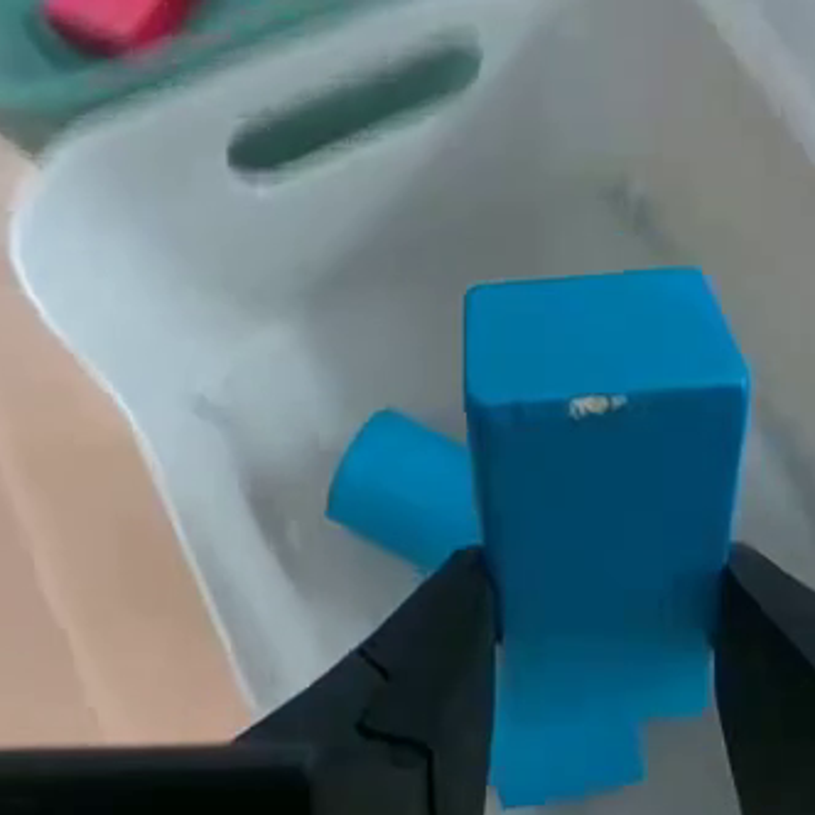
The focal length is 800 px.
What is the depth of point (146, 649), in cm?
20.1
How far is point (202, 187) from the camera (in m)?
0.166
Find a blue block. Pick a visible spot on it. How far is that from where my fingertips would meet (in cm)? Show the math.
Where the fingertips would meet: at (599, 580), depth ≈ 10.9 cm
Blue block: at (607, 366), depth ≈ 8.3 cm
Ahead = object depth - fingertip depth = 8.3 - 10.9 = -2.6 cm
Right of the fingertips ≈ -0.2 cm
Down from the fingertips ≈ -2.7 cm
Straight-line distance = sqrt(ahead^2 + right^2 + down^2) = sqrt((-2.6)^2 + (-0.2)^2 + (-2.7)^2) = 3.8 cm
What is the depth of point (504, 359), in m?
0.086
